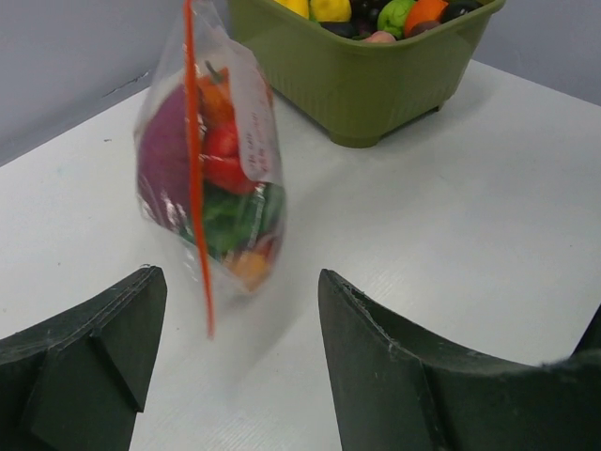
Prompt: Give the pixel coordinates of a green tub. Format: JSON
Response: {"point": [357, 89]}

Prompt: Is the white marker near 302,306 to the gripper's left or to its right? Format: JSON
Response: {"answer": null}

